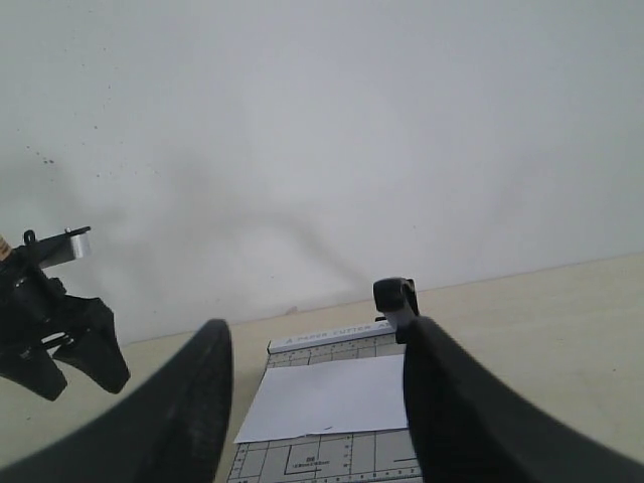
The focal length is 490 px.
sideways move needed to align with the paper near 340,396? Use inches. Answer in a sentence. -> The horizontal offset in the image from the tool tip to the paper is 1.0 inches to the right.
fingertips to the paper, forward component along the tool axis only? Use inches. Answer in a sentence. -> Moving straight along its axis, the tool tip reaches the level of the paper after 12.1 inches.
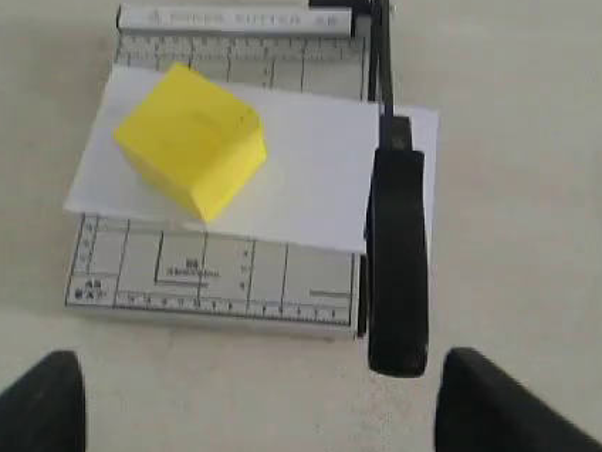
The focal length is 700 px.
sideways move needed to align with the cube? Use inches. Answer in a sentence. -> The horizontal offset in the image from the tool tip to the cube is 1.4 inches to the left.
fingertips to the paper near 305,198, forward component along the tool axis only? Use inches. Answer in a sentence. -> Moving straight along its axis, the tool tip reaches the level of the paper near 305,198 after 12.2 inches.
